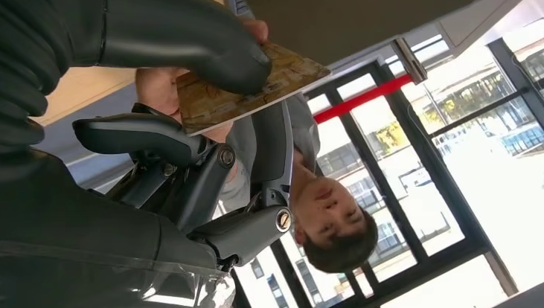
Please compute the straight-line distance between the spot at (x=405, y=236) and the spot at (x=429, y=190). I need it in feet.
1.7
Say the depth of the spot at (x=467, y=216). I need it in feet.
10.6
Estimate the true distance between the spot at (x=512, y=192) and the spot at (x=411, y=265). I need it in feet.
4.0
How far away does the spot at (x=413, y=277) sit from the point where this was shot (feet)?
10.6
